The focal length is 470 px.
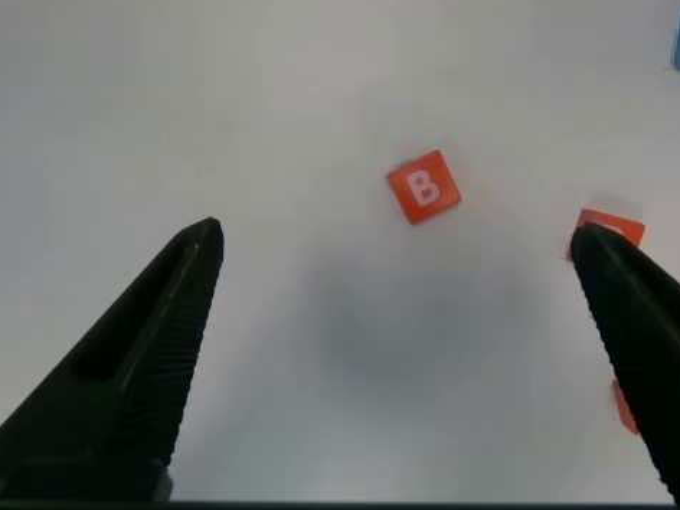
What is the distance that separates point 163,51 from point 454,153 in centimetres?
16.5

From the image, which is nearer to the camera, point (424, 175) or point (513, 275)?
point (424, 175)

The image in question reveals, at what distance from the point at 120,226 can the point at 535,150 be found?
235 millimetres

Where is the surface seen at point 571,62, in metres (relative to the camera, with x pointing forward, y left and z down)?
(0.242, -0.124, -0.103)

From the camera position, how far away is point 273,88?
249mm

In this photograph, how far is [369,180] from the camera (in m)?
0.256

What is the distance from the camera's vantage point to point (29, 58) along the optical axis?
0.250 metres

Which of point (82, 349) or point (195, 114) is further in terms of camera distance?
point (195, 114)

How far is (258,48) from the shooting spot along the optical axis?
0.246 meters

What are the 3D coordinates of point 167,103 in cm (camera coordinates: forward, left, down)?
(25.2, 9.2, -8.2)

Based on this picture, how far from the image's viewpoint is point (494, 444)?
282mm

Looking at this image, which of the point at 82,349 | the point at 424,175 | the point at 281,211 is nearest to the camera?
the point at 82,349

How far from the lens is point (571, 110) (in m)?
0.246

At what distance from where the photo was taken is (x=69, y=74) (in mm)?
251

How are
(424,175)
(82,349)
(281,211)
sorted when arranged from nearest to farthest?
(82,349) < (424,175) < (281,211)

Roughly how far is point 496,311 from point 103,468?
0.238 metres

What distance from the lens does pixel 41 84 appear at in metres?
0.252

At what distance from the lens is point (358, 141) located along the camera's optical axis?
25.3cm

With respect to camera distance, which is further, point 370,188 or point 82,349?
point 370,188

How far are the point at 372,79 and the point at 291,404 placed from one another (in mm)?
192

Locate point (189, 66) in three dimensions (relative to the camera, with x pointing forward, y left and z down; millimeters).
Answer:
(249, 80, -100)

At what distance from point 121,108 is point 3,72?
0.065 meters

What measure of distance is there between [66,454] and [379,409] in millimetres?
232
